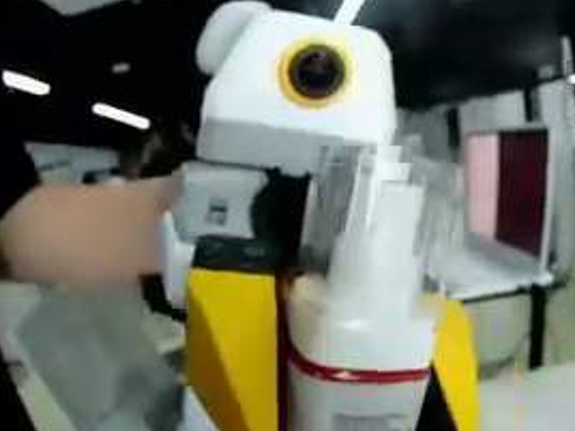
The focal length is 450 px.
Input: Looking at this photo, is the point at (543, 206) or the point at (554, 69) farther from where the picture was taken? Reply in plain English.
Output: Out of the point at (543, 206) and the point at (554, 69), the one further from the camera is the point at (543, 206).
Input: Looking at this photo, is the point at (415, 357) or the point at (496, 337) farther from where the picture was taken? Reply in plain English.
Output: Out of the point at (415, 357) and the point at (496, 337), the one further from the camera is the point at (496, 337).
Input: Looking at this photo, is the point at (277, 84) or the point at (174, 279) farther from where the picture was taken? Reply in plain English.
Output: Out of the point at (277, 84) and the point at (174, 279), the one further from the camera is the point at (277, 84).
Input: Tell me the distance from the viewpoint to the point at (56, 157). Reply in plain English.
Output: As far as I can tell, the point at (56, 157) is 498.5cm from the camera.
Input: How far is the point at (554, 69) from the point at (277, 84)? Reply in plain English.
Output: The point at (554, 69) and the point at (277, 84) sit about 46.0cm from each other.
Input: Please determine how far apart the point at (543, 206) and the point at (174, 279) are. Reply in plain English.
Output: Straight-line distance, the point at (543, 206) to the point at (174, 279): 65.4cm.
